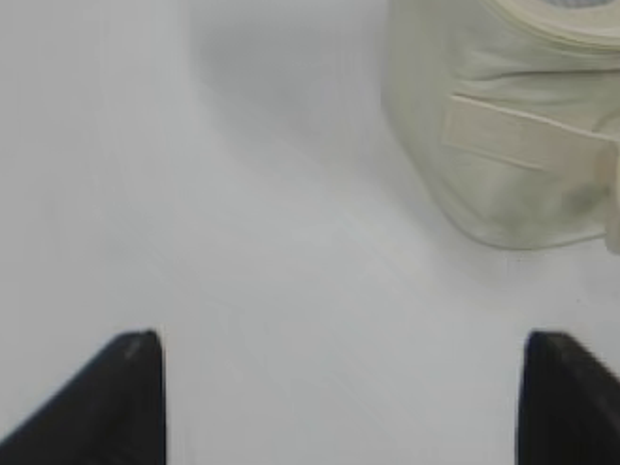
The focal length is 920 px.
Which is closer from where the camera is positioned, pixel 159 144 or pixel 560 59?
pixel 560 59

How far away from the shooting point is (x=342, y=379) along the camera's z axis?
1.368ft

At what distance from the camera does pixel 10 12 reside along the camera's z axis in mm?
576

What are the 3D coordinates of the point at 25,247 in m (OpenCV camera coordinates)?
(-0.139, 0.007, 0.459)

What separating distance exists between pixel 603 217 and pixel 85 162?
0.878ft

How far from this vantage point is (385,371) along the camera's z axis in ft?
1.378

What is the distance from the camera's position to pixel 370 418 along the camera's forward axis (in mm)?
406

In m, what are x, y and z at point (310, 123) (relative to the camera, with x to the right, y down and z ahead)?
(0.000, -0.062, 0.519)

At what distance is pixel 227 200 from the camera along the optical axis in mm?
481

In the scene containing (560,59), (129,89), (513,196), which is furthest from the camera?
(129,89)

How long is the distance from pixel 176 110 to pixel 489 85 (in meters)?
0.201

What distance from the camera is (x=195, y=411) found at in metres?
0.407

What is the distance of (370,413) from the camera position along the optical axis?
16.04 inches

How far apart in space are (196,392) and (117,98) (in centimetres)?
19.6

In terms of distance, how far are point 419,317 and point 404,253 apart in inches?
1.49

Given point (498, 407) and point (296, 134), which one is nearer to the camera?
point (498, 407)

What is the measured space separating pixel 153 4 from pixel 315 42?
0.109m

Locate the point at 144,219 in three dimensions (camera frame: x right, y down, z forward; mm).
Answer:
(-84, -7, 473)

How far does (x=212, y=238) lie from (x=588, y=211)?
185mm

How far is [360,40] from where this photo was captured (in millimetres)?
565

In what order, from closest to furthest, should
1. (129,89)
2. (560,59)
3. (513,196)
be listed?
1. (560,59)
2. (513,196)
3. (129,89)

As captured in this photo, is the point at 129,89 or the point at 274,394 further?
the point at 129,89

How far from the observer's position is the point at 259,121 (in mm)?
519
